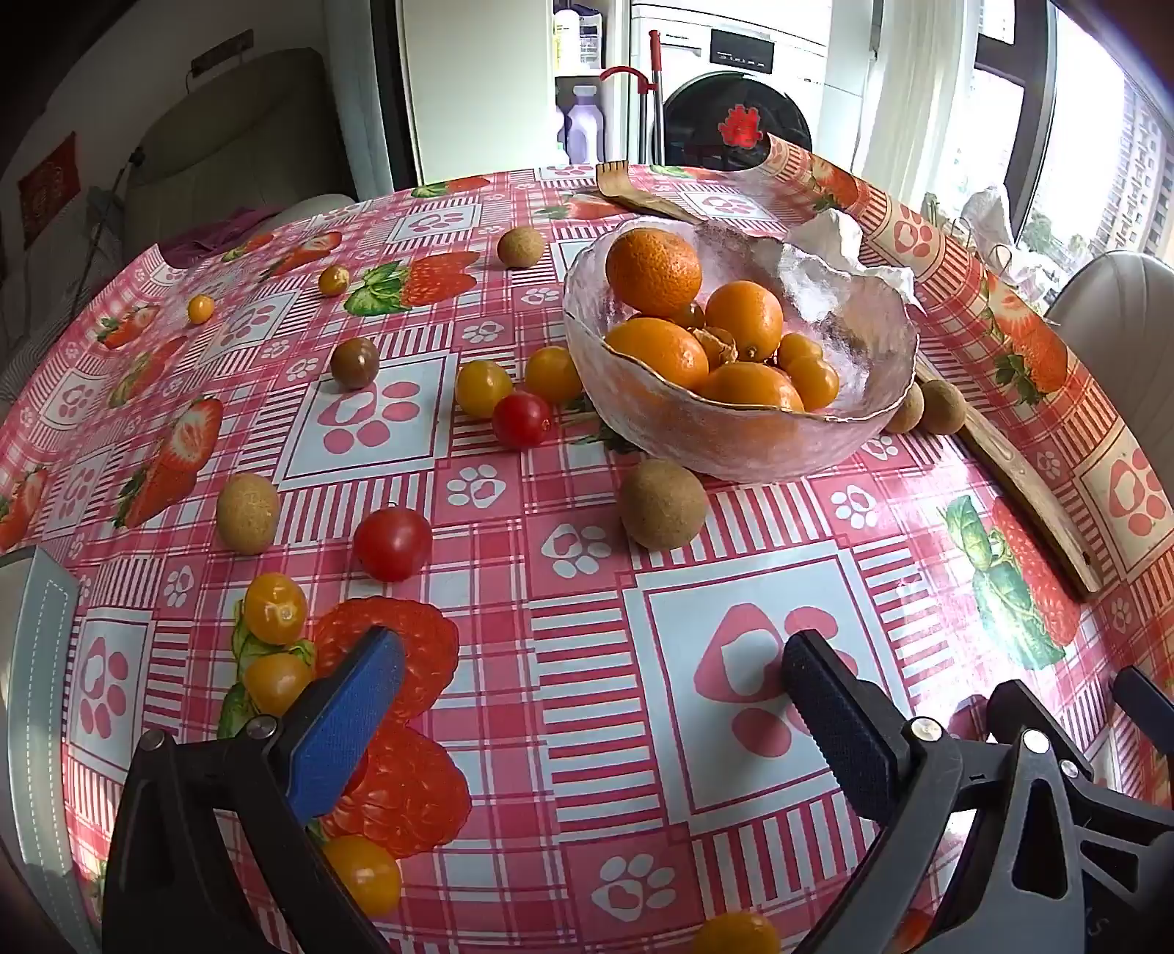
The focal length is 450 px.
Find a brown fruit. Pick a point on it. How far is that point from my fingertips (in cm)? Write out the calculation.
Where the fingertips would meet: at (590, 619), depth ≈ 13.1 cm
Brown fruit: at (662, 498), depth ≈ 11.7 cm
Forward = object depth - fingertip depth = 11.7 - 13.1 = -1.4 cm
Right of the fingertips ≈ 1.9 cm
Down from the fingertips ≈ -3.5 cm
Distance = sqrt(forward^2 + right^2 + down^2) = sqrt((-1.4)^2 + 1.9^2 + (-3.5)^2) = 4.2 cm
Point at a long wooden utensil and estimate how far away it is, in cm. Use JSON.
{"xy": [972, 435], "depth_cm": 15.6}
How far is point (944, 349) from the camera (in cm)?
20.7
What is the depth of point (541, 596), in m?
0.124
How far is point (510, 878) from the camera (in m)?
0.079
